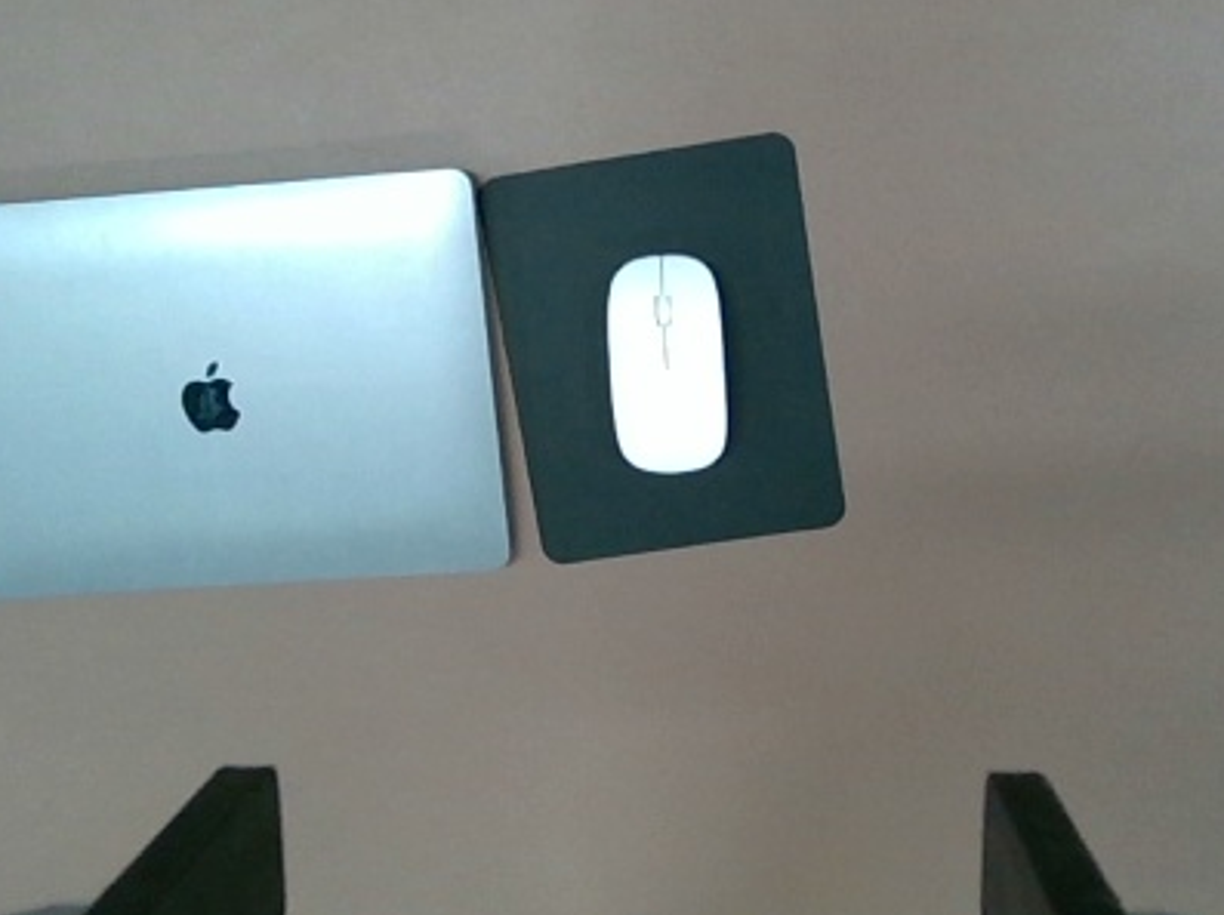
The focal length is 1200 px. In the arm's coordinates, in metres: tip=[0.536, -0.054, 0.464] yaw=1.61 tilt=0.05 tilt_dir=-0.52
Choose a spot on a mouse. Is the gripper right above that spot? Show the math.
Mouse: at (670, 365)
Where the gripper would land: (710, 391)
Error right in the image: about -0.020 m
Error up in the image: about 0.014 m
Image right, in the arm's axes = (cos(yaw), sin(yaw)) = (cos(1.61), sin(1.61)) = (-0.039, 0.999)
Image up, in the arm's axes = (-sin(yaw), cos(yaw)) = (-0.999, -0.039)
Move = error right * image right + error up * image up = -0.020 * (-0.039, 0.999) + 0.014 * (-0.999, -0.039) = (-0.013, -0.021) m
Goal = tip + move = (0.536, -0.054) + (-0.013, -0.021) = (0.523, -0.075) m
Length of the move = sqrt((-0.013)^2 + (-0.021)^2) = 0.025 m
Lined up (within 0.02 m)? 0.025 >= 0.02, so no
